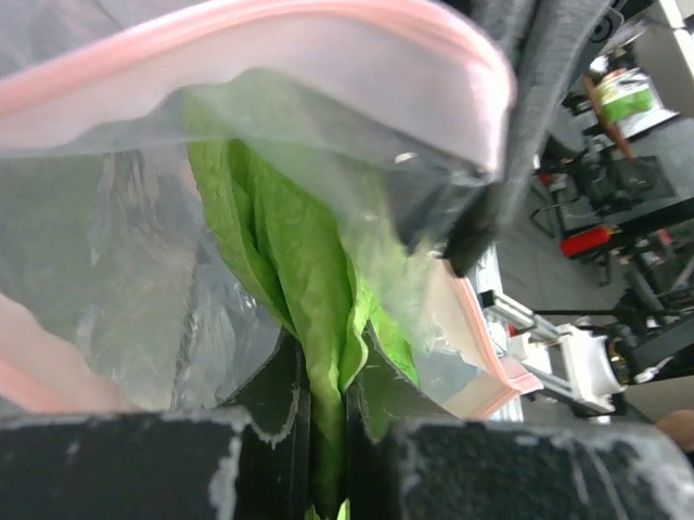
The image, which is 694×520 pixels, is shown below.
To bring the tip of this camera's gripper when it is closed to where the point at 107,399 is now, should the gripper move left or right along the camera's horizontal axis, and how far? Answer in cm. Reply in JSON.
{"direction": "left", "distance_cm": 16.9}

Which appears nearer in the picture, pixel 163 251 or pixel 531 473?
pixel 531 473

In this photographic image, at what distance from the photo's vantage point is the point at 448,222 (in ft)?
0.22

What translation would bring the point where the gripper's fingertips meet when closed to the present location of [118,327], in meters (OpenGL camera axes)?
(-0.172, -0.034, -0.209)

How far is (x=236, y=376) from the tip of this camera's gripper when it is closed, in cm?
29.7

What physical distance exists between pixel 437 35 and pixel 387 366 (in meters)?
0.06

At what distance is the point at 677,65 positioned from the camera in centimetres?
92.3

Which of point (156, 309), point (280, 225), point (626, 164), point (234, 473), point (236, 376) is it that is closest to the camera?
point (234, 473)

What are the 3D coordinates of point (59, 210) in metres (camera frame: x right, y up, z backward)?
(-0.223, 0.038, -0.355)

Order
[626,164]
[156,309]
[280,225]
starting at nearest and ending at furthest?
[280,225] < [156,309] < [626,164]

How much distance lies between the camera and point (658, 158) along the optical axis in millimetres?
3470

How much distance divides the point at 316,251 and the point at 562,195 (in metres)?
4.59

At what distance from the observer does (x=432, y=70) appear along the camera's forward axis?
0.211ft

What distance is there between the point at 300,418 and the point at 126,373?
32.8cm

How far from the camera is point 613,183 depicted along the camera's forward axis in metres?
3.59

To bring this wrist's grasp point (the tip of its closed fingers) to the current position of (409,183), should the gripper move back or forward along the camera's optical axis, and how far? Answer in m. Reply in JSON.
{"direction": "back", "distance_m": 0.079}

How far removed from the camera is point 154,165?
418 mm

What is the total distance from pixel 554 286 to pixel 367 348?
12.251 ft

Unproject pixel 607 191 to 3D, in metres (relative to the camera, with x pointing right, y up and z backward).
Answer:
(2.000, 0.529, -3.620)

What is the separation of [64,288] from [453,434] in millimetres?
376

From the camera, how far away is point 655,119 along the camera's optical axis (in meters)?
3.43

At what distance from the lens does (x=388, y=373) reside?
94mm

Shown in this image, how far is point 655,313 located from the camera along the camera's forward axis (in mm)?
2213

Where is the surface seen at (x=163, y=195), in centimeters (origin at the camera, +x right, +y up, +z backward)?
(-16.7, 5.8, -42.0)

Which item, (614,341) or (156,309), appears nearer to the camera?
(156,309)

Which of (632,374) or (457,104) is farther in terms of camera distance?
(632,374)
